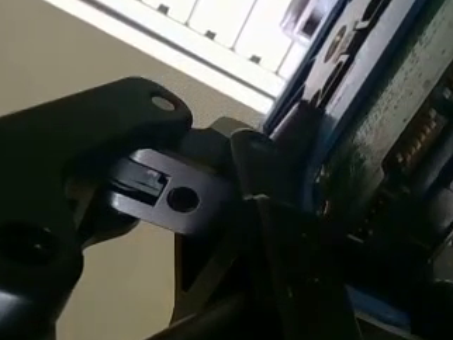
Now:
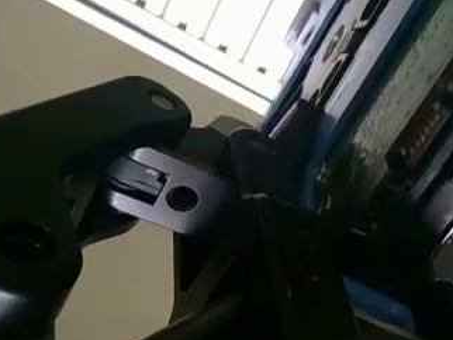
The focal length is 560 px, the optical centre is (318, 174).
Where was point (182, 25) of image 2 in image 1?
[163, 9]
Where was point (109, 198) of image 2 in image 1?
on the gripper
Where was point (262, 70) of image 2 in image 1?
[256, 60]
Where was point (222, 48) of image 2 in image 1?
[210, 34]
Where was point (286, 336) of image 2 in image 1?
on the gripper
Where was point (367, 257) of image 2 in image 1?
moved
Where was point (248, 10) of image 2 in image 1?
out of view
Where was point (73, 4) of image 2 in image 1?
out of view
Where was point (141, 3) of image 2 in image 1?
out of view
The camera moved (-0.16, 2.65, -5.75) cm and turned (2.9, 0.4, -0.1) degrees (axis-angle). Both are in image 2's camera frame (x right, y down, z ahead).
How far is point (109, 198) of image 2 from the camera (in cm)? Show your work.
Match in image 1: it moves with the camera, so can't triangulate
Estimated depth ≈ 10.6 cm
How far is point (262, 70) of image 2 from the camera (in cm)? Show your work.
Match in image 1: (256, 60)
Lens distortion: small
With the camera's turn undone = (256, 60) rotated by (-2.9, -0.4, 0.1) degrees = (253, 89)
Disparity in y = 89 - 70 = 19 px
Pixels from centre = 89 - 174 = -85 px
Depth = (focal length * move down - pixels from centre * move ahead) / disparity = (560 * 2.65 - (-85) * (-5.75)) / 19 = (1484 - 488.75) / 19 = 995.25 / 19 = 52.4 cm
